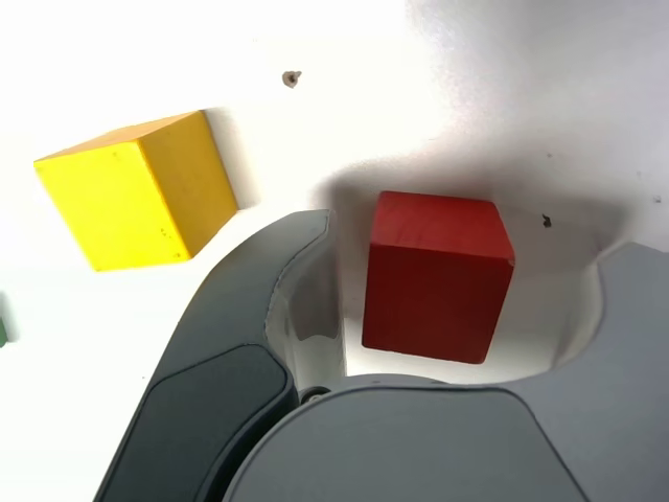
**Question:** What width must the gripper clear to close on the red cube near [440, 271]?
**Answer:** 3.9 centimeters

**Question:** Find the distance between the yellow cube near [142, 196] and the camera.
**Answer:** 12.1 centimeters

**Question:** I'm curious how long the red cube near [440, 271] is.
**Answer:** 5.5 centimeters

